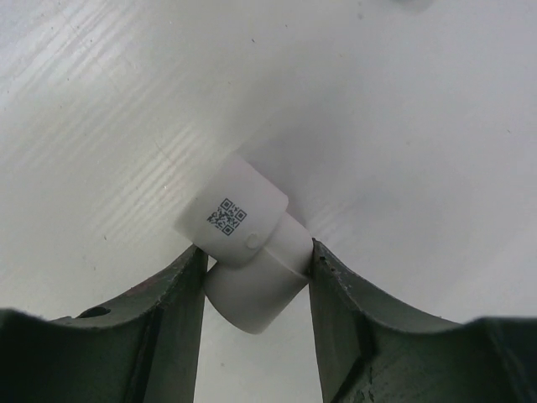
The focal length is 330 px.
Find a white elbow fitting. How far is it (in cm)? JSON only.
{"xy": [236, 220], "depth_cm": 11.5}
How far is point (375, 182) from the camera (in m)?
0.16
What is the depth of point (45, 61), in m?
0.14
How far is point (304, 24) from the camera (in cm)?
14.1
